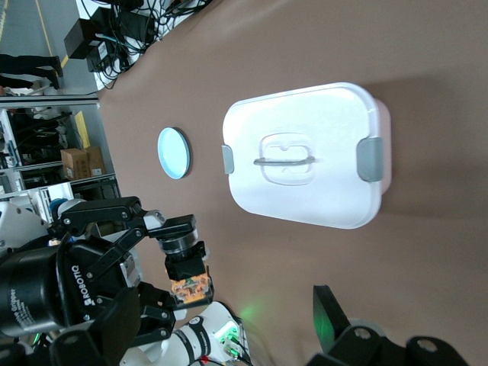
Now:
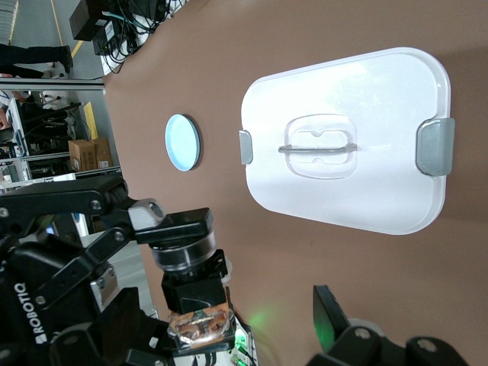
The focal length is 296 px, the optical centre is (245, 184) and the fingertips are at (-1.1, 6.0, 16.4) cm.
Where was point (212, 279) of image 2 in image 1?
[196, 258]
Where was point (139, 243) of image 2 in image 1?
[150, 237]
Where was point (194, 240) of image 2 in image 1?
[184, 234]
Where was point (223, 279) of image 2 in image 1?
[203, 258]
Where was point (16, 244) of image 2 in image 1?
[73, 241]
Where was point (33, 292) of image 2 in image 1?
[84, 270]
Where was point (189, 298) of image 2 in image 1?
[182, 271]
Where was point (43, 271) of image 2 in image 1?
[90, 257]
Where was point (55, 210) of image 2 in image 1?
[99, 218]
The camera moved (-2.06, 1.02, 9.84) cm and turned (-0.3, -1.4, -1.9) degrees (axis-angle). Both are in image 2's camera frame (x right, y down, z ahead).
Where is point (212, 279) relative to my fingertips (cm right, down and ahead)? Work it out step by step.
In image 1: (196, 258)
Lens distortion: small
Without the rotation = (196, 258) rotated by (0.3, 1.4, 1.9) degrees = (201, 255)
Disparity in y = 255 - 279 = -24 px
Pixels from centre = 255 - 184 = 71 px
Depth = (focal length * move down - pixels from centre * move ahead) / disparity = (296 * 1.02 - 71 * 9.84) / (-24) = (301.92 - 698.64) / (-24) = -396.72 / (-24) = 16.5 cm
Right of the camera = (x - centre x) * depth / focal length = (212 - 245) * 16.5 / 296 = -1.8 cm
Down from the camera = (y - centre y) * depth / focal length = (279 - 184) * 16.5 / 296 = 5.3 cm
Offset = (right, down, depth) - fingertips = (-1.8, 5.3, 16.5) - (-1.1, 6.0, 16.4) = (-0.7, -0.7, 0.1) cm
Between the fingers? yes
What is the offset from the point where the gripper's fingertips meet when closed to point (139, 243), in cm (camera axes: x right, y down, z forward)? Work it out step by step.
In image 1: (150, 237)
Lens distortion: small
Without the rotation = (150, 237) rotated by (0.3, 1.4, 1.9) degrees = (156, 232)
Disparity in x = 156 - 139 = 17 px
Pixels from centre = 156 - 245 = -89 px
Depth = (focal length * move right - pixels from centre * move ahead) / disparity = (296 * (-2.06) - (-89) * 9.84) / 17 = (-609.76 - (-875.76)) / 17 = 266 / 17 = 15.6 cm
Right of the camera = (x - centre x) * depth / focal length = (139 - 245) * 15.6 / 296 = -5.6 cm
Down from the camera = (y - centre y) * depth / focal length = (243 - 184) * 15.6 / 296 = 3.1 cm
Offset = (right, down, depth) - fingertips = (-5.6, 3.1, 15.6) - (-1.1, 6.0, 16.4) = (-4.5, -2.9, -0.8) cm
Between the fingers? no
